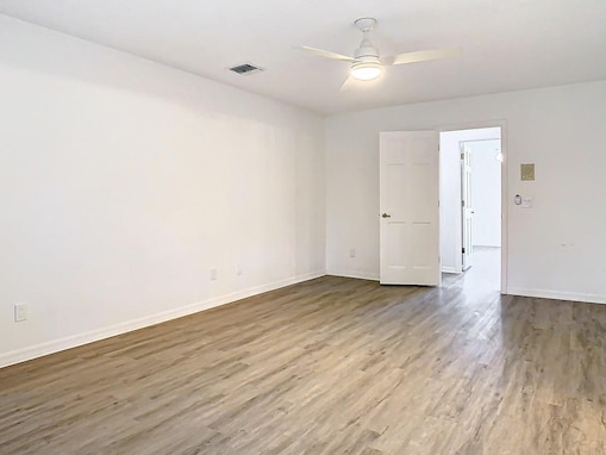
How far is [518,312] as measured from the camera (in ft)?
16.0

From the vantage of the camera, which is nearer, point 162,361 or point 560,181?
point 162,361

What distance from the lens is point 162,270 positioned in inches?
171

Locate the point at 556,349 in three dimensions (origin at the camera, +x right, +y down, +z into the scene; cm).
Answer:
(203, 97, 373)

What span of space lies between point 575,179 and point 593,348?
2.35 meters

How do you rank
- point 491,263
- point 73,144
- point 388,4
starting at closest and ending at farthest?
1. point 388,4
2. point 73,144
3. point 491,263

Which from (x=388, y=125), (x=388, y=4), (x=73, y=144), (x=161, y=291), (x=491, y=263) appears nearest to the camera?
(x=388, y=4)

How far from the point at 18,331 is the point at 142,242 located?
1244mm

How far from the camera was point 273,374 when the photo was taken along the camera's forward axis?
3135mm

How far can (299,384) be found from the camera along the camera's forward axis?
9.81 ft

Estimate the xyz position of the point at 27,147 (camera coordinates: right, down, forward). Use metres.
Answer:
(-2.07, -0.61, 3.21)

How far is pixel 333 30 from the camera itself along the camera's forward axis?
133 inches

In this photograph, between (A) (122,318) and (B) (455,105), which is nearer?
(A) (122,318)

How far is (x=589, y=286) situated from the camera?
5.34m

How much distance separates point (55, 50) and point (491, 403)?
3965 millimetres

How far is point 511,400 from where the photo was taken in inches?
110

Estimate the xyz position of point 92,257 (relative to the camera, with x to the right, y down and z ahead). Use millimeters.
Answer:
(-1792, 256, 3694)

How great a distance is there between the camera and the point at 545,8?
10.3ft

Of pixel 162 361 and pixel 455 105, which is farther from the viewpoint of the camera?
pixel 455 105

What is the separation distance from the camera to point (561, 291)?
18.0 ft

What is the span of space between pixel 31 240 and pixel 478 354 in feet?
11.6

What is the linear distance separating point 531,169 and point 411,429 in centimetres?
421

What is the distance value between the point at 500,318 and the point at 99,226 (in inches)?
156
